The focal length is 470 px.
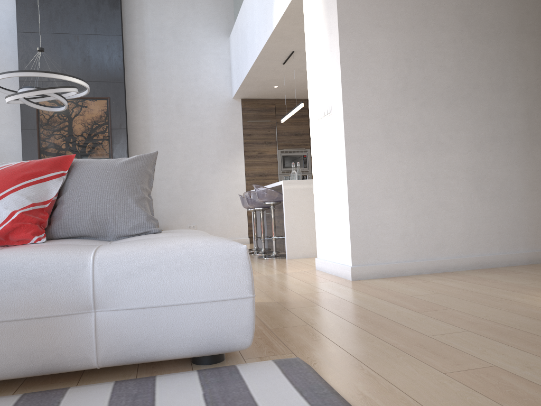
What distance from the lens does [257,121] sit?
8.11 metres

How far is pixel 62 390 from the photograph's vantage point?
4.58 feet

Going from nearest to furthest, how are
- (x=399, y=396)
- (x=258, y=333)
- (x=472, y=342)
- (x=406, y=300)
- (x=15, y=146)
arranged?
(x=399, y=396) → (x=472, y=342) → (x=258, y=333) → (x=406, y=300) → (x=15, y=146)

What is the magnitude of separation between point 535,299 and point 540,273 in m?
0.94

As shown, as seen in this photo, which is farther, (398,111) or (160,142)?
(160,142)

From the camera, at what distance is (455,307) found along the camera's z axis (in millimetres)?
2268

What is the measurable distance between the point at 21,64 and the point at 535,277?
7.19m

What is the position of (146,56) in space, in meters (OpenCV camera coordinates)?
(-2.04, -2.41, 7.73)

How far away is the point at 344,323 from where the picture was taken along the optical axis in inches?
81.9

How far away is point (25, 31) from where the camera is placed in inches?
276

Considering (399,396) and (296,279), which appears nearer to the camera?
(399,396)

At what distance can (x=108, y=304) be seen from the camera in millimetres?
1444

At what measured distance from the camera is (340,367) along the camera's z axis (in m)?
1.50

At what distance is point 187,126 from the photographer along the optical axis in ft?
25.7

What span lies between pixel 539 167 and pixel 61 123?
6.34 m

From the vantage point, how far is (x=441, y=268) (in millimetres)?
3458

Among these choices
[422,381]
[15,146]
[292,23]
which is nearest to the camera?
[422,381]

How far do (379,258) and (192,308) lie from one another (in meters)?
2.13

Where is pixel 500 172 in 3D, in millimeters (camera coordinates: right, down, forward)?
(1777, -239, 3619)

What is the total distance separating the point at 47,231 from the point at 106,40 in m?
6.08

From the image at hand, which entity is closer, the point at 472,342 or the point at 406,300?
the point at 472,342

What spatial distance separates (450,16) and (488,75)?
0.54 m

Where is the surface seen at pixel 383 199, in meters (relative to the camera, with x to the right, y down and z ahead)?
(0.82, -0.03, 3.39)
